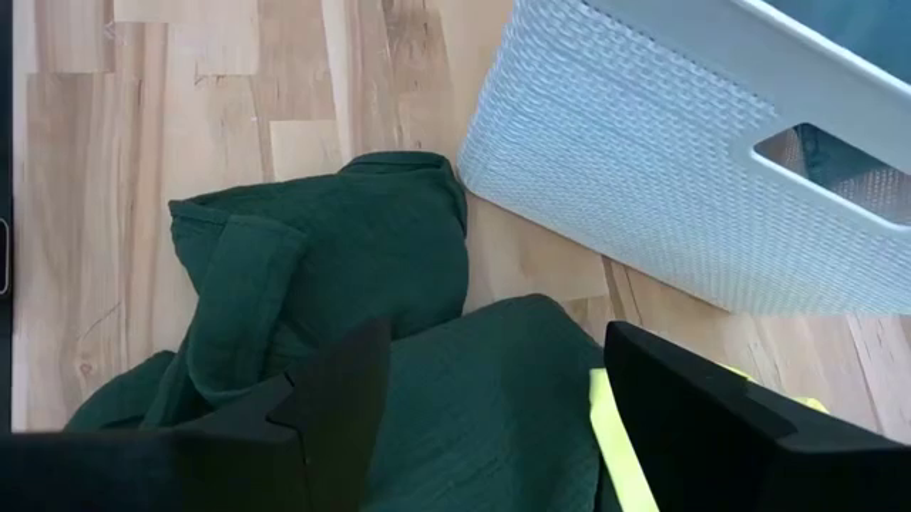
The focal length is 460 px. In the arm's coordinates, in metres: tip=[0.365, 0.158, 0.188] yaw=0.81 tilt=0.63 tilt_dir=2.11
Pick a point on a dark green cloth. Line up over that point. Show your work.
Dark green cloth: pixel (328, 270)
Spot straight below the gripper: (432, 355)
Offset right in the image ≈ -0.057 m
Offset up in the image ≈ 0.051 m
Image right, in the arm's axes = (cos(yaw), sin(yaw)) = (cos(0.81), sin(0.81)) = (0.689, 0.724)
Image up, in the arm's axes = (-sin(yaw), cos(yaw)) = (-0.724, 0.689)
Move = offset right × image right + offset up × image up = -0.057 × (0.689, 0.724) + 0.051 × (-0.724, 0.689) = (-0.076, -0.006) m
Goal = tip + move = (0.365, 0.158) + (-0.076, -0.006) = (0.289, 0.152) m
Distance to move = √((-0.076)² + (-0.006)²) = 0.076 m
Already lined up (within 0.02 m)? 0.076 ≥ 0.02, so no
